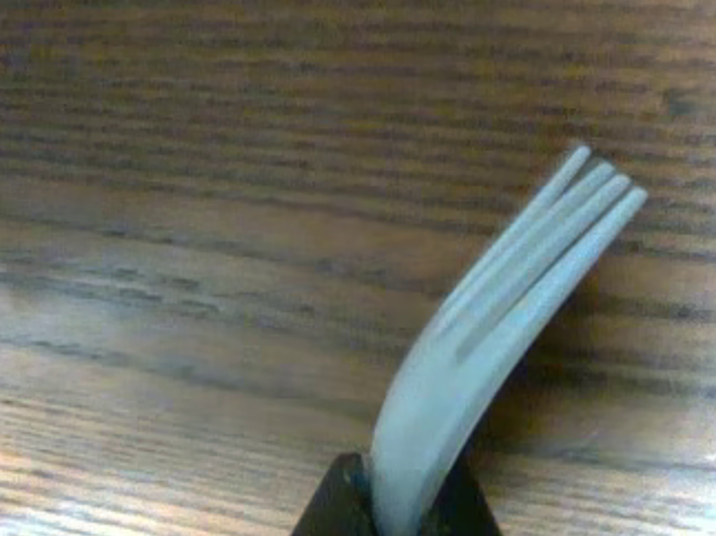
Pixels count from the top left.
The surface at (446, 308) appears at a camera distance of 9.1 cm.
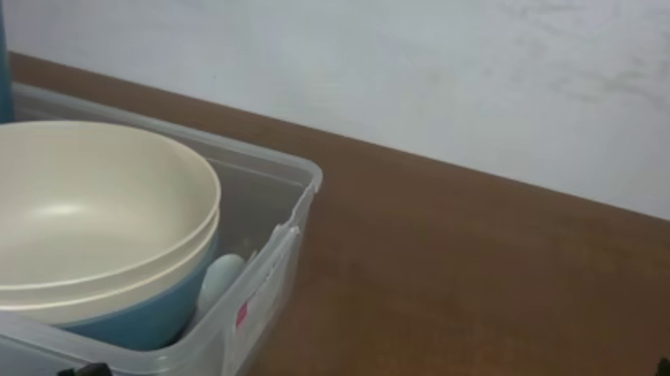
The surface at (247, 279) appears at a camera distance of 23.3 cm.
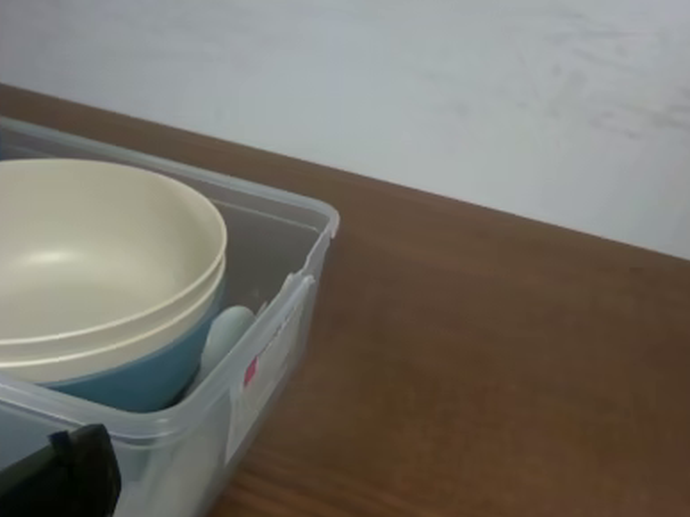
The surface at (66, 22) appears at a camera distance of 68.4 cm.
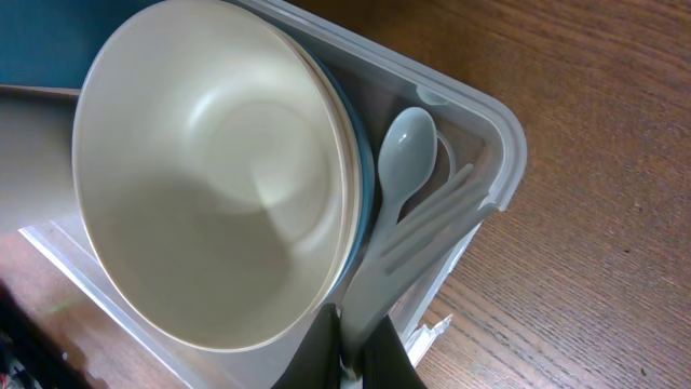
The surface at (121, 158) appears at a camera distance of 21.2 cm.
